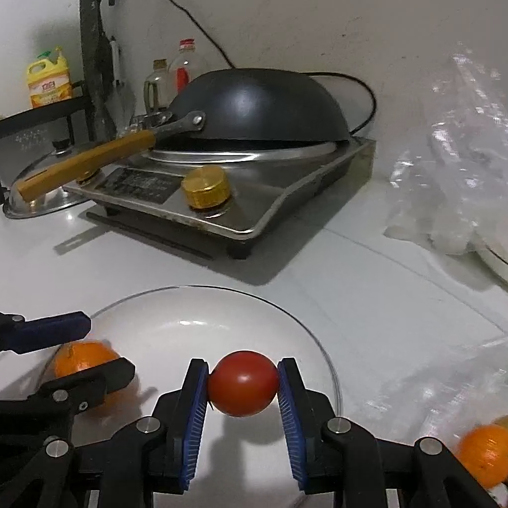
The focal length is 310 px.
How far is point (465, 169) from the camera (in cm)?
21.3
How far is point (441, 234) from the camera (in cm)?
30.3
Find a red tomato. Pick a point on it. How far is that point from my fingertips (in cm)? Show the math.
Where the fingertips would meet: at (244, 370), depth ≈ 12.9 cm
Red tomato: at (243, 383), depth ≈ 10.8 cm
Forward = object depth − fingertip depth = 10.8 − 12.9 = -2.1 cm
Right of the fingertips ≈ -0.1 cm
Down from the fingertips ≈ -0.1 cm
Distance = √(forward² + right² + down²) = √((-2.1)² + (-0.1)² + (-0.1)²) = 2.1 cm
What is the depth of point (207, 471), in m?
0.140
